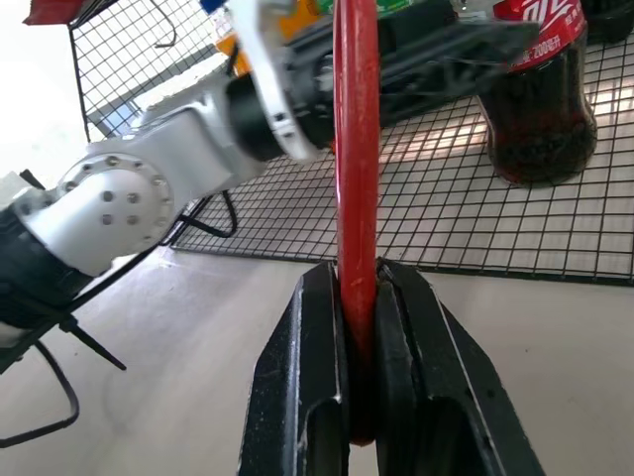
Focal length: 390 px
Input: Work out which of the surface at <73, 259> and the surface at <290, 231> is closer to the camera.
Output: the surface at <73, 259>
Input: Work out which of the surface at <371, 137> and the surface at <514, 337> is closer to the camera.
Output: the surface at <371, 137>
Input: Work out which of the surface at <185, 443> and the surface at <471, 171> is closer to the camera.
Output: the surface at <185, 443>
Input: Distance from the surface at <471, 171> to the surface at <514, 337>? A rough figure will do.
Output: 13 cm
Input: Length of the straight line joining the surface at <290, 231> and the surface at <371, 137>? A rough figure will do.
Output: 25 cm
